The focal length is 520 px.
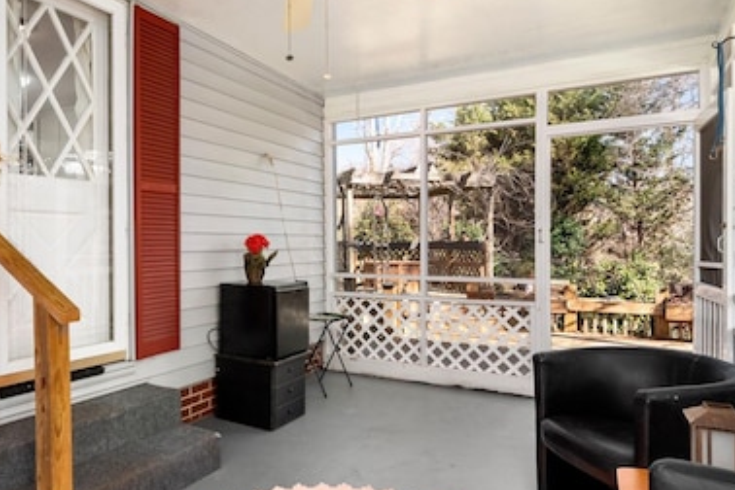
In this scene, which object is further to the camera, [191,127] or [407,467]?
[191,127]

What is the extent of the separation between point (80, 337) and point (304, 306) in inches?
67.0

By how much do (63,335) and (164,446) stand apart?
3.83 ft

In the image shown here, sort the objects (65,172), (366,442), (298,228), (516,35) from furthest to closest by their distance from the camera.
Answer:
(298,228) > (516,35) > (366,442) > (65,172)

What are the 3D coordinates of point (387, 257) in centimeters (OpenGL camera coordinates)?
(18, -13, -558)

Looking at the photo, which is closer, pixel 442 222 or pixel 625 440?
pixel 625 440

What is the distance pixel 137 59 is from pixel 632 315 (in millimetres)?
5243

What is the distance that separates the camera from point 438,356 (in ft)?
17.2

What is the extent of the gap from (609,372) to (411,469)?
4.14 feet

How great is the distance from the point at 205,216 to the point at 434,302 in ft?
8.14

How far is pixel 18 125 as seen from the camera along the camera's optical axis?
2634mm

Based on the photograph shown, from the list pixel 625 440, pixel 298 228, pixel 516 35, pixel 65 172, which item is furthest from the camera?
pixel 298 228

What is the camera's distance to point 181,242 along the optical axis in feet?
12.2

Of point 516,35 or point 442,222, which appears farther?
point 442,222

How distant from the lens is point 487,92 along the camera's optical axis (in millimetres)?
5021

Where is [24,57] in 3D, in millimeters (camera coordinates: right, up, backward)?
(-1913, 1044, -2693)

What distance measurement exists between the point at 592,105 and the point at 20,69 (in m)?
4.37

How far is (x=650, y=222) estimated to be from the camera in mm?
5101

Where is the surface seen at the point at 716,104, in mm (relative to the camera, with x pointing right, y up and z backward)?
(2261, 927, -3698)

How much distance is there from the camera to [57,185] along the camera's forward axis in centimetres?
286

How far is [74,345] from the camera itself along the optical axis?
116 inches

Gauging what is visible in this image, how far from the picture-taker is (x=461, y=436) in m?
3.77

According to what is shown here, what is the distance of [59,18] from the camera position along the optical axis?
290cm
